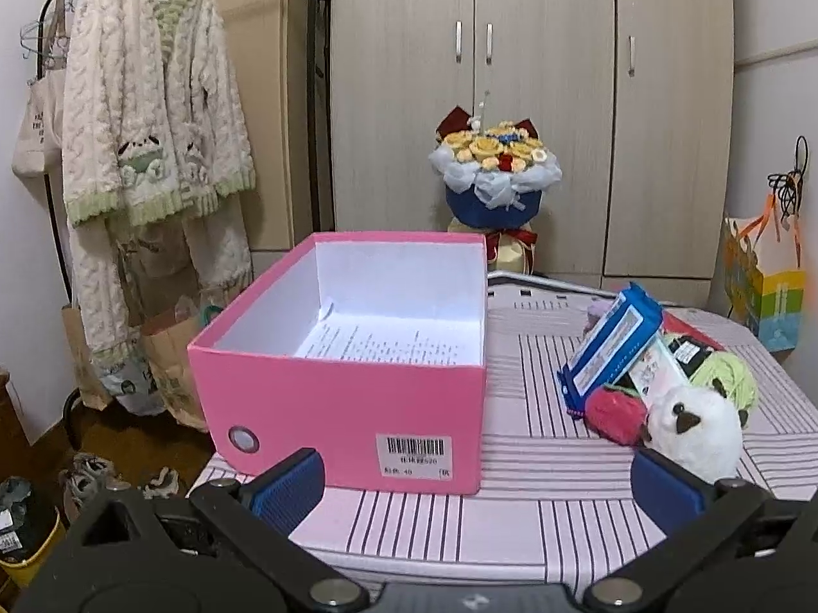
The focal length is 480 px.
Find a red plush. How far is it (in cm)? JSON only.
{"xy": [611, 412], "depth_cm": 38.2}
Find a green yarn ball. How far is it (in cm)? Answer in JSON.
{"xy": [734, 379], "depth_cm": 36.6}
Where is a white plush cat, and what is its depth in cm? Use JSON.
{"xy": [697, 434], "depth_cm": 31.8}
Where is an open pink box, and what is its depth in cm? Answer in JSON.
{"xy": [350, 394], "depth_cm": 29.0}
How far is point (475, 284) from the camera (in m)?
0.55
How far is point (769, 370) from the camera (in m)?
0.51
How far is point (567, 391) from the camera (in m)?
0.46
